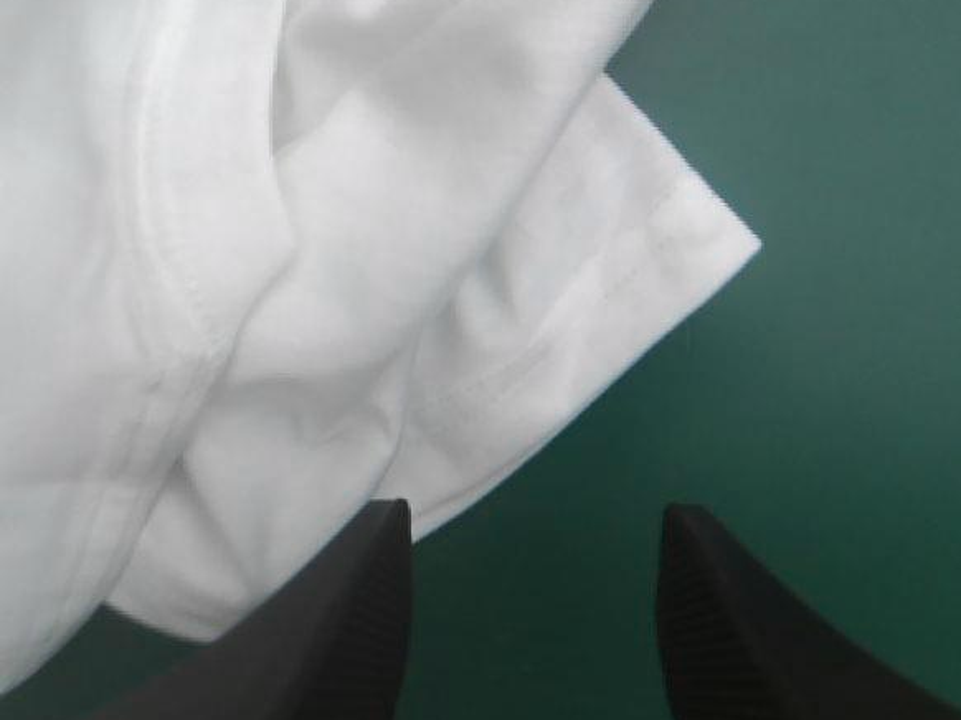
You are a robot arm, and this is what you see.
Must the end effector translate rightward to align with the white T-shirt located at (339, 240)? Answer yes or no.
no
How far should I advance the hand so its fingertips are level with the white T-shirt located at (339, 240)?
5.1 centimetres
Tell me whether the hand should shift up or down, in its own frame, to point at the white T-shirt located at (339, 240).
up
